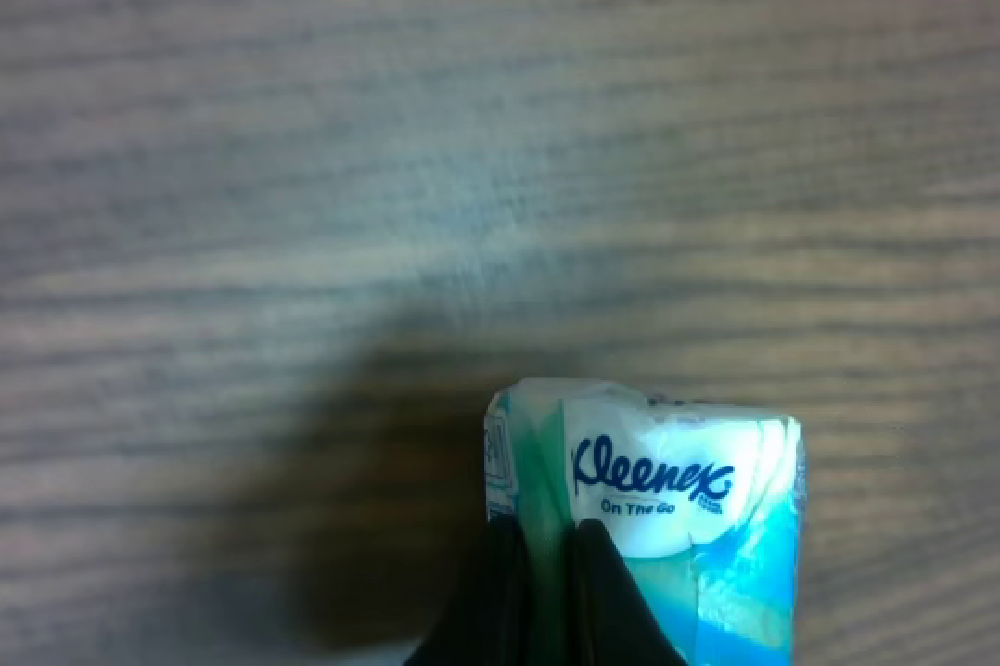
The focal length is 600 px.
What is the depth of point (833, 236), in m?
0.125
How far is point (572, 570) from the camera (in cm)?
8.4
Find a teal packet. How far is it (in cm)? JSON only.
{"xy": [679, 470], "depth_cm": 8.7}
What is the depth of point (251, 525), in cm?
10.2
